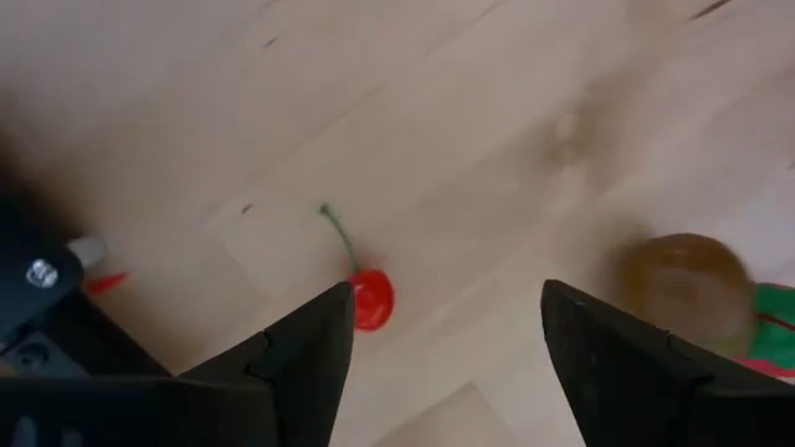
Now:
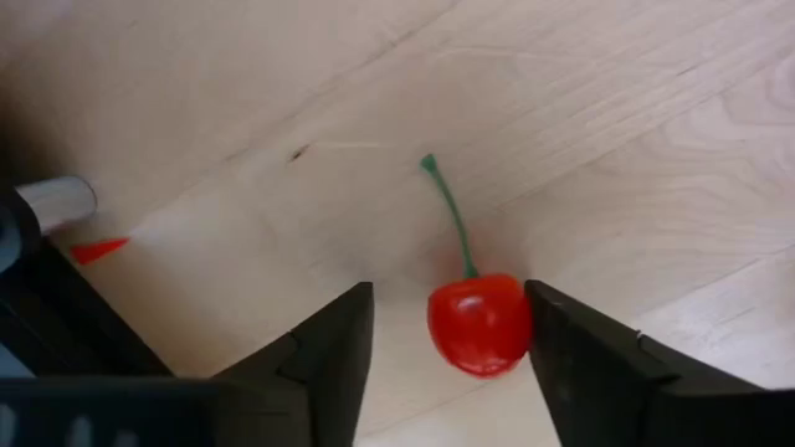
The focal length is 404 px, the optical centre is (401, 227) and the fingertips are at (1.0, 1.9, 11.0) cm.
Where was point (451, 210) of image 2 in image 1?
[341, 235]
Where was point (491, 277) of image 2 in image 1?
[368, 271]
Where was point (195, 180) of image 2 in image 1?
[178, 230]
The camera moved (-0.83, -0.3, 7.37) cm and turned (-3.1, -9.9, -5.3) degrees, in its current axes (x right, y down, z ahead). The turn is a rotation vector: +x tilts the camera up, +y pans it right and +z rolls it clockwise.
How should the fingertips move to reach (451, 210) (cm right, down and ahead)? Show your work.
Match in image 1: (341, 235)
Lens distortion: small
With the camera's turn undone = (341, 235) rotated by (3.1, 9.9, 5.3) degrees = (412, 211)
Parallax in x = 412 - 451 = -39 px
Pixels from centre = 412 - 401 = 11 px
Depth = (focal length * move right - pixels from centre * move ahead) / parallax = (404 * (-0.83) - 11 * 7.37) / (-39) = (-335.32 - 81.07) / (-39) = -416.39 / (-39) = 10.7 cm
Right of the camera = (x - centre x) * depth / focal length = (451 - 401) * 10.7 / 404 = 1.3 cm
Down from the camera = (y - centre y) * depth / focal length = (210 - 227) * 10.7 / 404 = -0.5 cm
From the fingertips = (right, down, depth) - fingertips = (1.3, -0.5, 10.7) - (1.0, 1.9, 11.0) = (0.3, -2.4, -0.3) cm
If I closed now, would that point be between the fingertips? no
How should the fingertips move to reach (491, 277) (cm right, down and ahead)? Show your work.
Match in image 1: (368, 271)
Lens distortion: small
With the camera's turn undone = (368, 271) rotated by (3.1, 9.9, 5.3) degrees = (435, 249)
Parallax in x = 435 - 491 = -56 px
Pixels from centre = 435 - 401 = 34 px
Depth = (focal length * move right - pixels from centre * move ahead) / parallax = (404 * (-0.83) - 34 * 7.37) / (-56) = (-335.32 - 250.58) / (-56) = -585.9 / (-56) = 10.5 cm
Right of the camera = (x - centre x) * depth / focal length = (491 - 401) * 10.5 / 404 = 2.3 cm
Down from the camera = (y - centre y) * depth / focal length = (277 - 227) * 10.5 / 404 = 1.3 cm
From the fingertips = (right, down, depth) - fingertips = (2.3, 1.3, 10.5) - (1.0, 1.9, 11.0) = (1.3, -0.6, -0.5) cm
If I closed now, would that point be between the fingertips? yes
